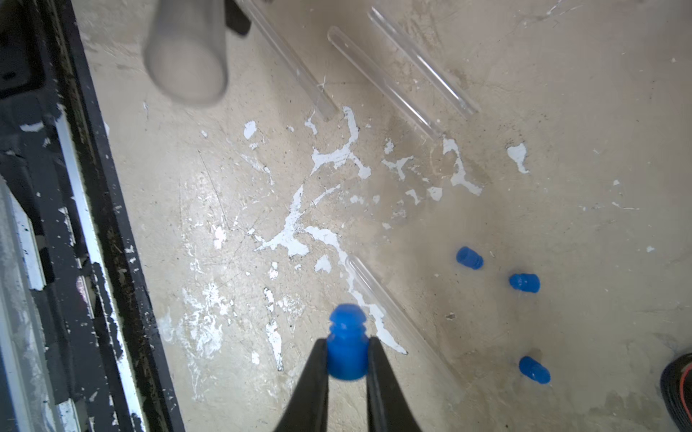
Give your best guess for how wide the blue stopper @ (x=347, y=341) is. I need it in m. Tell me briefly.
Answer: Close to 0.015 m.
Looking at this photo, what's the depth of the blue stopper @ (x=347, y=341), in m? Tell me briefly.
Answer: Looks like 0.084 m.
